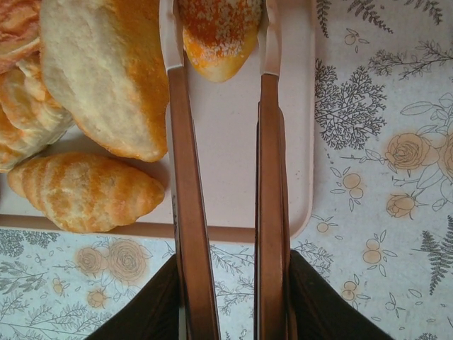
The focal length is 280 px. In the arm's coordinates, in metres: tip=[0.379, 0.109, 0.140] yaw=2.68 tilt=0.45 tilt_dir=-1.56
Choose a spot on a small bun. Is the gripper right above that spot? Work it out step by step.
Small bun: at (216, 42)
Spot straight below the gripper: (233, 264)
Offset right in the picture ≈ -0.016 m
Offset up in the picture ≈ 0.094 m
Picture right, in the arm's axes = (cos(yaw), sin(yaw)) = (cos(2.68), sin(2.68)) = (-0.895, 0.445)
Picture up, in the arm's axes = (-sin(yaw), cos(yaw)) = (-0.445, -0.895)
Move = offset right · picture right + offset up · picture up = -0.016 · (-0.895, 0.445) + 0.094 · (-0.445, -0.895) = (-0.028, -0.091) m
Target = tip + move = (0.379, 0.109) + (-0.028, -0.091) = (0.351, 0.018) m
Length of the move = √((-0.028)² + (-0.091)²) = 0.095 m
Lined up (within 0.02 m)? 0.095 ≥ 0.02, so no
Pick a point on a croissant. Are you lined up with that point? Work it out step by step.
Croissant: at (85, 202)
Spot straight below the gripper: (233, 264)
Offset right in the picture ≈ -0.132 m
Offset up in the picture ≈ 0.005 m
Picture right, in the arm's axes = (cos(yaw), sin(yaw)) = (cos(2.68), sin(2.68)) = (-0.895, 0.445)
Picture up, in the arm's axes = (-sin(yaw), cos(yaw)) = (-0.445, -0.895)
Move = offset right · picture right + offset up · picture up = -0.132 · (-0.895, 0.445) + 0.005 · (-0.445, -0.895) = (0.116, -0.063) m
Target = tip + move = (0.379, 0.109) + (0.116, -0.063) = (0.495, 0.046) m
Length of the move = √(0.116² + (-0.063)²) = 0.132 m
Lined up (within 0.02 m)? 0.132 ≥ 0.02, so no
